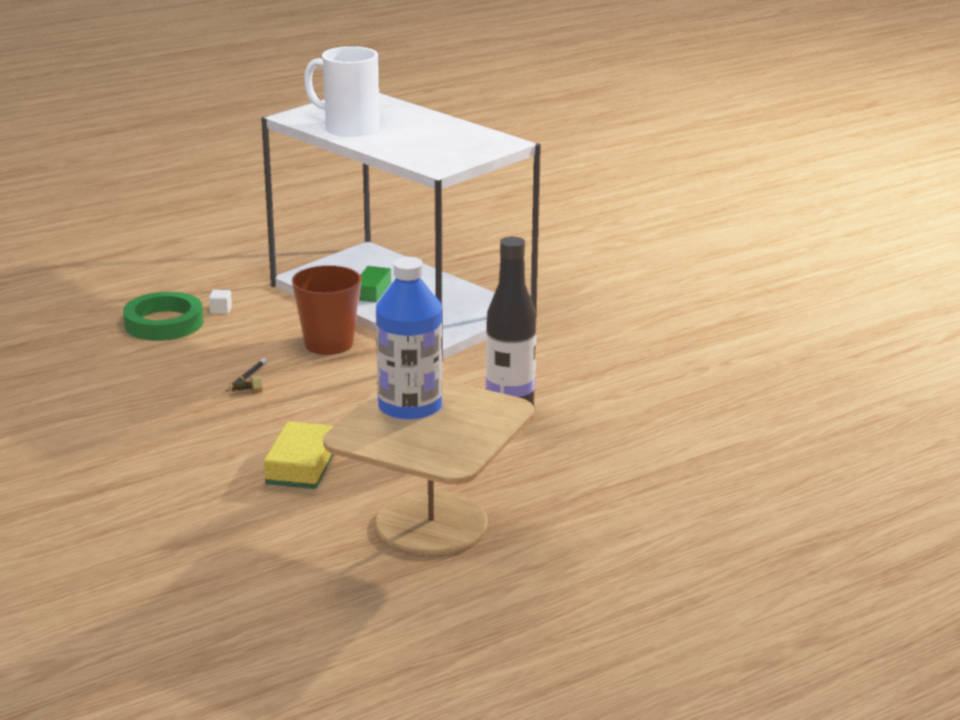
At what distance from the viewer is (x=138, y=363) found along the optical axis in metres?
2.129

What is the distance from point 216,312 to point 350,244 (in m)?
0.299

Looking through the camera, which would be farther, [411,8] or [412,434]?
[411,8]

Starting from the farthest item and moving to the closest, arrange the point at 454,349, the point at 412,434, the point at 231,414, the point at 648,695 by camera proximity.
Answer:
1. the point at 454,349
2. the point at 231,414
3. the point at 412,434
4. the point at 648,695

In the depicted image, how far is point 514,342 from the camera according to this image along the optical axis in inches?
76.19

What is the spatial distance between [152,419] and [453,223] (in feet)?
2.385

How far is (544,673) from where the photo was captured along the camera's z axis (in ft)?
5.121

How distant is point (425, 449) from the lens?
168.1cm

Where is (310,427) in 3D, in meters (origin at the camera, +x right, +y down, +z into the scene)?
(-0.199, 0.079, 1.917)

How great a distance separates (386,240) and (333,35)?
1.130 m

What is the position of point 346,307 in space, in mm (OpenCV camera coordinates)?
(-173, -68, 2122)

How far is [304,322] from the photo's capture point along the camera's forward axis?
2.139 metres

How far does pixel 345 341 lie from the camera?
2.153 m

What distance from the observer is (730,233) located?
8.307ft

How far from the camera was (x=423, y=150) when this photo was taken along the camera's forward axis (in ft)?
6.956

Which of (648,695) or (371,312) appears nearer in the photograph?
(648,695)

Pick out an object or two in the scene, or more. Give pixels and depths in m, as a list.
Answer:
- bolt [247,385]: 2.053 m
- cup [327,307]: 2.111 m

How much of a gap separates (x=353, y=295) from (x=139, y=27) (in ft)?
5.427
